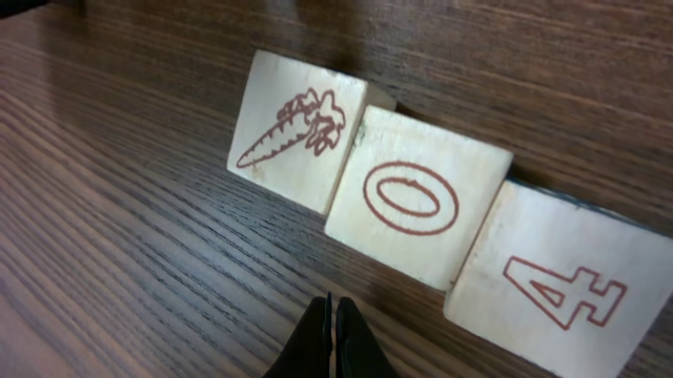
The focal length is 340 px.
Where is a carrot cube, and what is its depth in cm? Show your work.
Position in the image: (297, 130)
Opposite edges: (272, 192), (329, 71)
Span in pixels = √((329 − 272)² + (192 − 71)²) = 134 px
True span ≈ 3.0 cm
Depth = focal length × true span ÷ span in pixels = 340 × 3.0 ÷ 134 = 7.6 cm
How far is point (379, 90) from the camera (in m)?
0.075
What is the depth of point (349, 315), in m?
0.079
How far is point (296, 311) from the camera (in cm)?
11.7
